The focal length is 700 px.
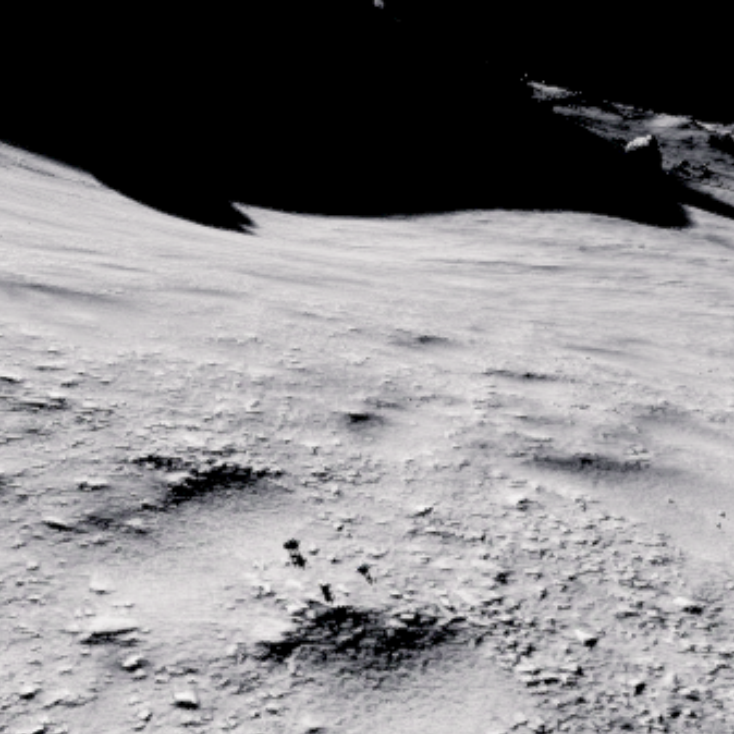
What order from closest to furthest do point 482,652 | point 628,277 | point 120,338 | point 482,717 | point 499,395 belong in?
point 482,717, point 482,652, point 120,338, point 499,395, point 628,277

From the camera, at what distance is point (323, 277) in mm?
10290

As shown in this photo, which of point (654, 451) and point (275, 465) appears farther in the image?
point (654, 451)

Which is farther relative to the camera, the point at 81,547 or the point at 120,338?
the point at 120,338

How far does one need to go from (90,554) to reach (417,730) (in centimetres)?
116

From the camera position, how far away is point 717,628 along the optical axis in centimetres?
268

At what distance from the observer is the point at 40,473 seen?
2646mm

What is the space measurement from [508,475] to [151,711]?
239 centimetres

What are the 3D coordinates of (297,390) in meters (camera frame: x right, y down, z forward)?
(-0.44, 0.15, 4.33)

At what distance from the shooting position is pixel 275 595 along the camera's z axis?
7.43 feet

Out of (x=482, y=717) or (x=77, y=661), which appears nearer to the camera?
(x=77, y=661)

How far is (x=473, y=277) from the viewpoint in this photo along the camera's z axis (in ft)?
55.1

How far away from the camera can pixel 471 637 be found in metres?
2.29

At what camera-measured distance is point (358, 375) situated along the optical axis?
4.98 metres

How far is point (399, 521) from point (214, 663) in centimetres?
119

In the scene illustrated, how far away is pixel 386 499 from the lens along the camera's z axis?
123 inches

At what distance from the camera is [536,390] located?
5649 mm

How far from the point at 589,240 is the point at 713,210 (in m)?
34.8

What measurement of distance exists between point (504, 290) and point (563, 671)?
12568mm

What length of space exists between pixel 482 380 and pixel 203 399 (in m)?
2.60

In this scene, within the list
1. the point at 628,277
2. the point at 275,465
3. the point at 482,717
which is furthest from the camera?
the point at 628,277

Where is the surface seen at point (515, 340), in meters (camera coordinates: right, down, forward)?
(1.61, -0.29, 7.68)

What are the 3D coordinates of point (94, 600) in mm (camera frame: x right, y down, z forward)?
(-810, 691, 2043)
